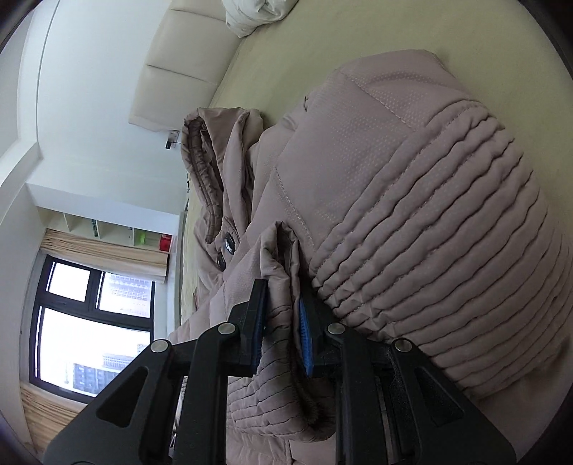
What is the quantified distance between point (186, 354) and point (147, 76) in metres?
1.81

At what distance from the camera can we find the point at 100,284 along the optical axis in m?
2.04

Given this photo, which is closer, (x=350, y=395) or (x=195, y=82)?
(x=350, y=395)

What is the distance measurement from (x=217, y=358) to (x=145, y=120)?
180.8cm

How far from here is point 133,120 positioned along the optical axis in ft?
3.98

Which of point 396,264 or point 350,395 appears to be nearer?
point 350,395

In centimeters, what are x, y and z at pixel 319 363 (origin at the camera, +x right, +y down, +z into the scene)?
(1.2, 4.2, 6.4)

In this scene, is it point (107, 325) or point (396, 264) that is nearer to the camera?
point (396, 264)

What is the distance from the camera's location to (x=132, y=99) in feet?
3.83

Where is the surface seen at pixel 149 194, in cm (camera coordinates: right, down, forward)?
(-125.2, -40.2, 175.4)

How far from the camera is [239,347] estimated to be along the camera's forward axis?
72 mm

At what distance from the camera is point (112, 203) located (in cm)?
166.6

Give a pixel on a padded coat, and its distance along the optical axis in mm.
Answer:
(412, 200), 66 mm

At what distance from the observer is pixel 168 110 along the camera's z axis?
1254 mm

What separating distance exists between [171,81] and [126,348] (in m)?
2.71

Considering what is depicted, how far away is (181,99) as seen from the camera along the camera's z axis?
1229 mm

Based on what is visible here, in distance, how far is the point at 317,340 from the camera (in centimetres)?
7.2

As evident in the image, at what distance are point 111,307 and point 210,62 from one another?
2.76 m
